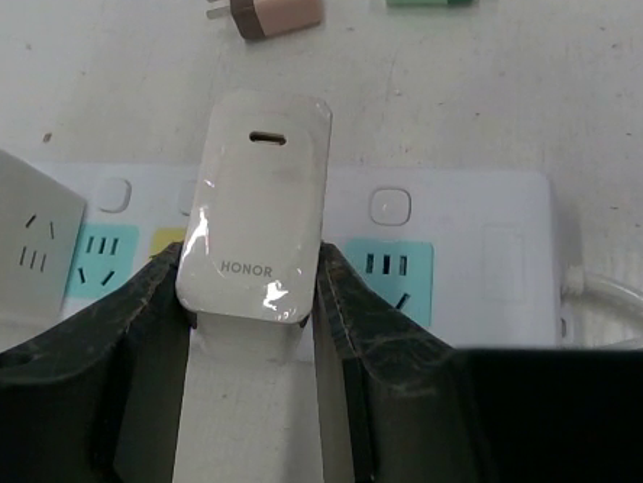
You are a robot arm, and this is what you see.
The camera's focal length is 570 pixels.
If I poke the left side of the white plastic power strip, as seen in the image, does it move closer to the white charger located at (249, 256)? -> no
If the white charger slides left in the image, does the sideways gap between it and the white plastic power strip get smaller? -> no
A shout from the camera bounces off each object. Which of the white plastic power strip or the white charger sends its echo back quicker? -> the white charger
